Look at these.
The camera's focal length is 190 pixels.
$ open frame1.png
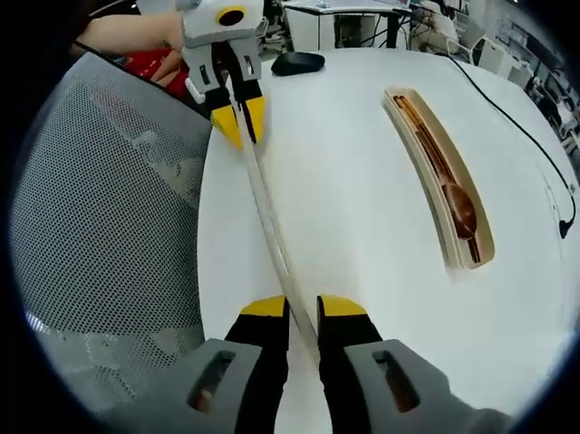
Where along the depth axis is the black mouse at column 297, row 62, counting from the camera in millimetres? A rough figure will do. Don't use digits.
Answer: two hundred sixty-three millimetres
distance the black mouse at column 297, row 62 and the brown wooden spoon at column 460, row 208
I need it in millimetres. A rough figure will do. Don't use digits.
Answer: three hundred thirty millimetres
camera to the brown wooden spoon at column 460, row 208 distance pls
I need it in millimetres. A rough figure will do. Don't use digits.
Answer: one hundred thirty-two millimetres
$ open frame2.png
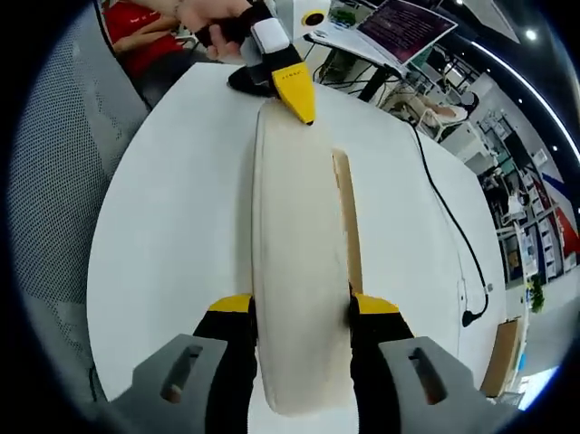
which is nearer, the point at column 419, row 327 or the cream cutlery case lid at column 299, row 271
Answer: the cream cutlery case lid at column 299, row 271
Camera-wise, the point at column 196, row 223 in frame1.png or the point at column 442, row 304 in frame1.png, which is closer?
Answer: the point at column 442, row 304 in frame1.png
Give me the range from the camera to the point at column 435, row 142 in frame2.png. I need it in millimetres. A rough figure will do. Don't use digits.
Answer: five hundred six millimetres
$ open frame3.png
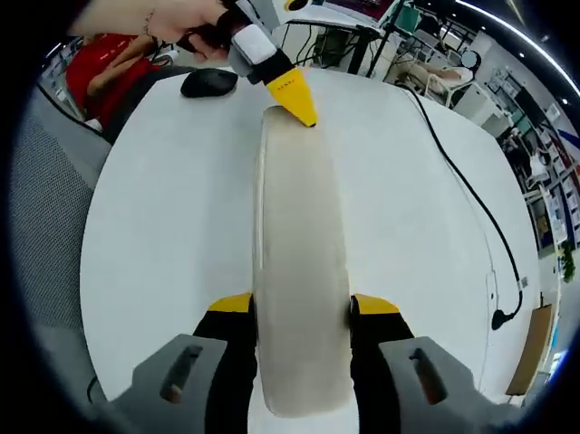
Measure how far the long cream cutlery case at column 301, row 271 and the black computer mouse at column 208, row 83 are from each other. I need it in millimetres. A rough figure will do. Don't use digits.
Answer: two hundred eighty-nine millimetres
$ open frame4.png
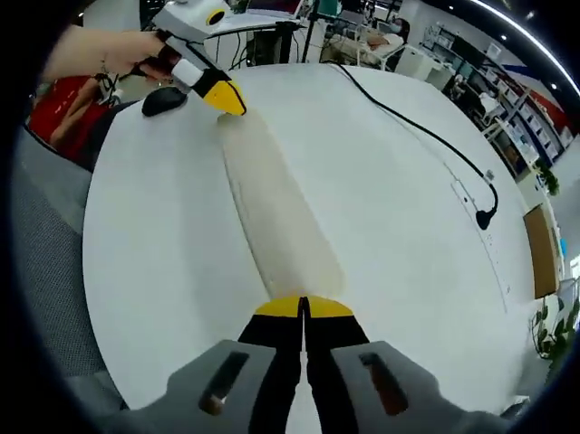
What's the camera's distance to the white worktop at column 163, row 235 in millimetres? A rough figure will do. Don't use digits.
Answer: one hundred fifty-seven millimetres
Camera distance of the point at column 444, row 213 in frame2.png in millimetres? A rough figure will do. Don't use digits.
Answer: three hundred thirty-two millimetres
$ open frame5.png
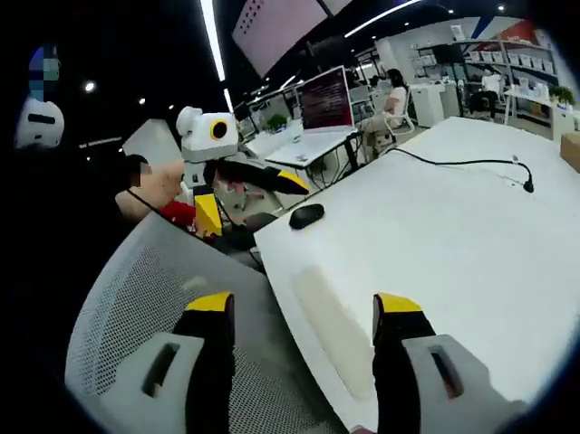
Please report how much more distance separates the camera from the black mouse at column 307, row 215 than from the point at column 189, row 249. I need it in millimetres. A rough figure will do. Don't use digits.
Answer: two hundred eleven millimetres
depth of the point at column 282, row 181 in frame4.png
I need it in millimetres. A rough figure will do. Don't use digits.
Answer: one hundred ninety-nine millimetres
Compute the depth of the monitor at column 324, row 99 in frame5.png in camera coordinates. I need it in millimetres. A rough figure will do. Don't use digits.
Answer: six hundred sixty-six millimetres
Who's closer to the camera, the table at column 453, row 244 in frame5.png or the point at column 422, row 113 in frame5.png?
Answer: the table at column 453, row 244 in frame5.png
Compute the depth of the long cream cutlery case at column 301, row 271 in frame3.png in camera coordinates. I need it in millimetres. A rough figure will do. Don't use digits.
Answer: one hundred four millimetres
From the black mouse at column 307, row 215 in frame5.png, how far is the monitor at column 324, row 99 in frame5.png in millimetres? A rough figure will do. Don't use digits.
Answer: four hundred ninety-six millimetres
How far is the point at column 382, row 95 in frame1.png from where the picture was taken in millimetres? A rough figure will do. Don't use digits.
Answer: two hundred twenty-five millimetres
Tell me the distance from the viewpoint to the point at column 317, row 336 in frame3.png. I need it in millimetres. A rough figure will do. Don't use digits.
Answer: ninety millimetres
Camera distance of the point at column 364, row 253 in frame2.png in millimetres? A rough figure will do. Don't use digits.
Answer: two hundred seventeen millimetres
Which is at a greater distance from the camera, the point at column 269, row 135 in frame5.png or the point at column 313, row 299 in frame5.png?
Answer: the point at column 269, row 135 in frame5.png
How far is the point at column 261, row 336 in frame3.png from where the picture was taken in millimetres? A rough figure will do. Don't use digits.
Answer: eighty-six millimetres
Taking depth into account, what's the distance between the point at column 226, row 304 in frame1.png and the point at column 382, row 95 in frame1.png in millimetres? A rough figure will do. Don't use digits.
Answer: three hundred twenty-nine millimetres
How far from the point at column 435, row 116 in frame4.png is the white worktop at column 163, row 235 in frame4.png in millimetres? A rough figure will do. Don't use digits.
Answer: six hundred thirty-seven millimetres
